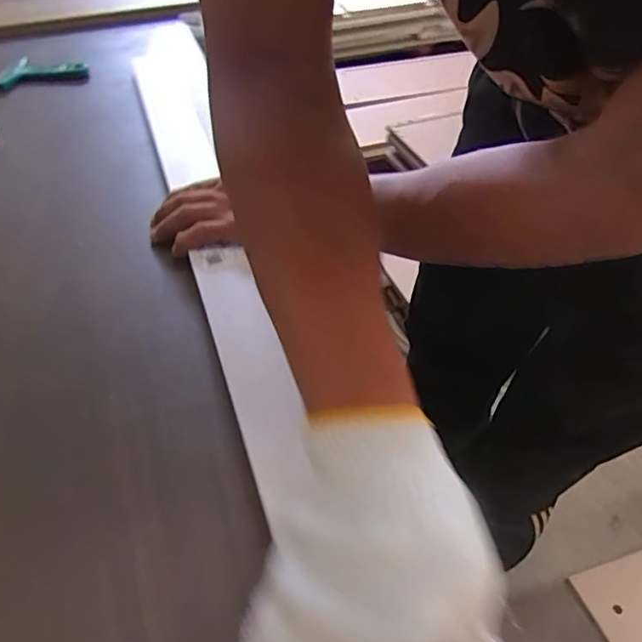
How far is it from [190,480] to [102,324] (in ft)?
0.577

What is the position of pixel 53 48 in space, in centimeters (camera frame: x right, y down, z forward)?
(-44.6, -44.9, 86.6)

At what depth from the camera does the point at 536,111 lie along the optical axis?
21.19 inches

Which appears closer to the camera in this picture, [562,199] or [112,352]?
[562,199]

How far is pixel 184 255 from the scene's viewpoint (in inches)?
18.94

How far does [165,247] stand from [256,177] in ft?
0.639

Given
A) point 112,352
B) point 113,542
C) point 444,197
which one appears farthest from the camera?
point 112,352

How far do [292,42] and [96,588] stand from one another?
331 millimetres

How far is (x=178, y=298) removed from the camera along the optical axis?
45.8 cm

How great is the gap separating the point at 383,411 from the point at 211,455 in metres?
0.139

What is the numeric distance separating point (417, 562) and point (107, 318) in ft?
1.084

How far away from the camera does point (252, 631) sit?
0.246 m

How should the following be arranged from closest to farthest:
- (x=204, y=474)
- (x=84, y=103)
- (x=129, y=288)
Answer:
(x=204, y=474), (x=129, y=288), (x=84, y=103)

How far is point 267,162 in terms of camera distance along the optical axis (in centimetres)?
32.6

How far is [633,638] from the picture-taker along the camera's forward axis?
0.624m

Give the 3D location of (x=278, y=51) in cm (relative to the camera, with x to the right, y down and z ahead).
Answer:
(-2.6, -15.5, 31.2)

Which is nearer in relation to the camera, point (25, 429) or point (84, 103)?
point (25, 429)

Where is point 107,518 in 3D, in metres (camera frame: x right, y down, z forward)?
(-0.133, 0.123, 0.306)

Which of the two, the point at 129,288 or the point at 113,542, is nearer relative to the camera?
the point at 113,542

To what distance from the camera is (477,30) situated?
307 mm

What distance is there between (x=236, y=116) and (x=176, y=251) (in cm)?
18.4

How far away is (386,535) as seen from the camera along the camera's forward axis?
0.225 metres

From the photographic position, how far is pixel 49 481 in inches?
12.73
